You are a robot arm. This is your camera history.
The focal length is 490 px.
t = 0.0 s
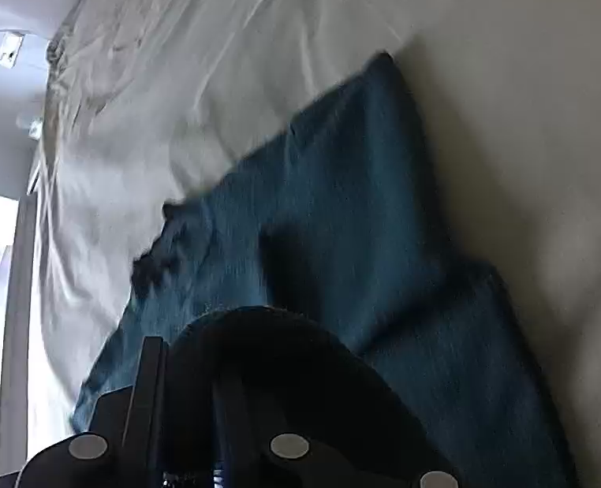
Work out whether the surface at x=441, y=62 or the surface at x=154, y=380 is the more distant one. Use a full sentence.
Comparing the surface at x=441, y=62 with the surface at x=154, y=380, the object at greater depth is the surface at x=441, y=62.
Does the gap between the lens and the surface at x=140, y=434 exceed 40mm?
Yes.
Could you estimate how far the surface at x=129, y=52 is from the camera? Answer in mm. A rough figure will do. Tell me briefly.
The surface at x=129, y=52 sits 804mm from the camera.
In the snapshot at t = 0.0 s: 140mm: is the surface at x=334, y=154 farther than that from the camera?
Yes.
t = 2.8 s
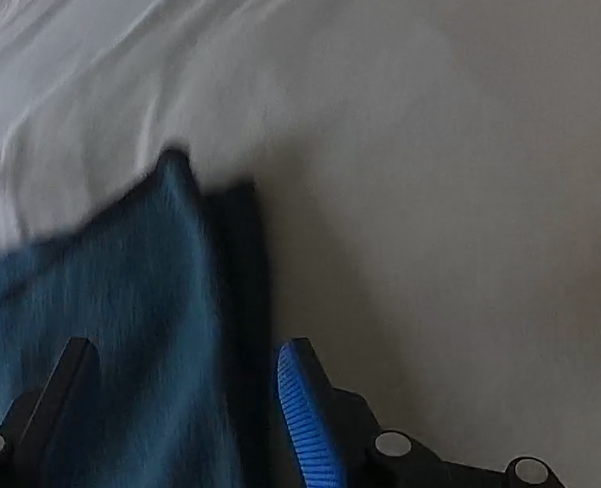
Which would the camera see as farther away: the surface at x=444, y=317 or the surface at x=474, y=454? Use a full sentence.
Of the surface at x=444, y=317 and the surface at x=474, y=454, the more remote from the camera is the surface at x=444, y=317.
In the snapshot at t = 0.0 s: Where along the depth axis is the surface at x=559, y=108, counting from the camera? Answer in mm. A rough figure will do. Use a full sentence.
The photo places the surface at x=559, y=108 at a depth of 196mm.
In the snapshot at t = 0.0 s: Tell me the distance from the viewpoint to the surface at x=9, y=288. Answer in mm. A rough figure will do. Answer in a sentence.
The camera's distance to the surface at x=9, y=288 comes out to 1676mm.
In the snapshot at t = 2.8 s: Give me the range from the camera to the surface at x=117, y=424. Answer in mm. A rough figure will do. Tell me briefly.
The scene depth at the surface at x=117, y=424 is 189mm.
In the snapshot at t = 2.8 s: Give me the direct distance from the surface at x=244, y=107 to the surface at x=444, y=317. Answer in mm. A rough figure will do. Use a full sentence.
Measured in 3D, the distance from the surface at x=244, y=107 to the surface at x=444, y=317 is 150mm.
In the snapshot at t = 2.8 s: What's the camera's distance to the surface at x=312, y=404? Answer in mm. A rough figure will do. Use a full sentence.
The z-distance from the camera to the surface at x=312, y=404 is 94mm.
